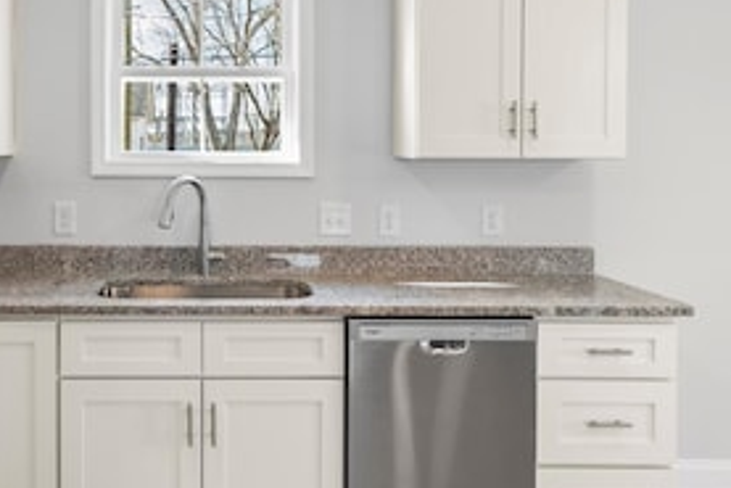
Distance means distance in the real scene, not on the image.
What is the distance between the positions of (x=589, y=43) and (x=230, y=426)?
1.79 meters

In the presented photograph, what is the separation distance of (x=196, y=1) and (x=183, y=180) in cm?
76

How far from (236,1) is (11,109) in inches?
38.7

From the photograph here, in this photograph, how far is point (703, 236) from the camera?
362cm

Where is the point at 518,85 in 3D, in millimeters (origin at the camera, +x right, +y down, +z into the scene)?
(518, -564, 3024)

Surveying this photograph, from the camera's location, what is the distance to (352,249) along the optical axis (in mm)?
3299

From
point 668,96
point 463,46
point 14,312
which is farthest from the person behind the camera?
point 668,96

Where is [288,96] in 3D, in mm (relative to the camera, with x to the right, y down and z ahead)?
(-305, -586, 3256)

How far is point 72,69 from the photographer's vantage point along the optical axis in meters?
3.01

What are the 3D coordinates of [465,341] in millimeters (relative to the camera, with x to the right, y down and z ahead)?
(288, 288, 2761)

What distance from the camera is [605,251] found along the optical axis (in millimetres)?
3542

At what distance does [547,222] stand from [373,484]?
1.27 metres

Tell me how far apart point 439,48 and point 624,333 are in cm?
109

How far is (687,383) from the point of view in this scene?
12.1 feet

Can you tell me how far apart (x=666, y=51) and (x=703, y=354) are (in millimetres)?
1203

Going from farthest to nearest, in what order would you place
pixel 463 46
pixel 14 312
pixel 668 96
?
pixel 668 96 > pixel 463 46 > pixel 14 312

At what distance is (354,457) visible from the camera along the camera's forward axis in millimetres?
2761

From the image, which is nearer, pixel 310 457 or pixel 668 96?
pixel 310 457

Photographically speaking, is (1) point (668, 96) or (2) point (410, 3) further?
(1) point (668, 96)

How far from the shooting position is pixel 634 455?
2.96 metres

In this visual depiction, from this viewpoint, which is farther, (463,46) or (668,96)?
(668,96)

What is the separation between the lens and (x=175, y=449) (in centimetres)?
266

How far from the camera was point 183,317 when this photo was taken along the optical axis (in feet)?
8.55
